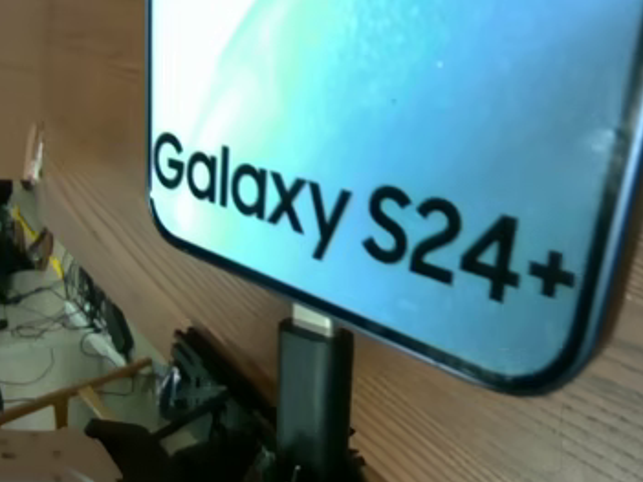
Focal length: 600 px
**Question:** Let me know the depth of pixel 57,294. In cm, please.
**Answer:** Approximately 280.0 cm.

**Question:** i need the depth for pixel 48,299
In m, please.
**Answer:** Approximately 2.868 m.

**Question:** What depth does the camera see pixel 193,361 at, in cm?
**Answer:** Approximately 51.6 cm.

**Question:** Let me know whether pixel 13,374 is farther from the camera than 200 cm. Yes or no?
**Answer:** Yes.

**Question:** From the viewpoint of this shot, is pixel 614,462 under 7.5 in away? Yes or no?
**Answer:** No.

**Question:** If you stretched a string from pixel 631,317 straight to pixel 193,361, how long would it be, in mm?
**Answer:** Approximately 359 mm.

